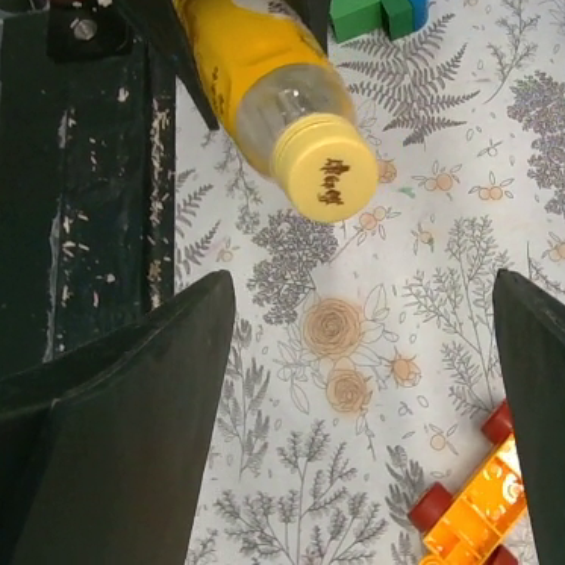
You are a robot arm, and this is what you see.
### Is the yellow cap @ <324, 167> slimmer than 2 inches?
yes

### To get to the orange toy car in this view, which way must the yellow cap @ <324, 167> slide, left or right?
right

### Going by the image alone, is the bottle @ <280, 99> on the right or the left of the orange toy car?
left

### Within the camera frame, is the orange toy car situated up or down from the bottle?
down

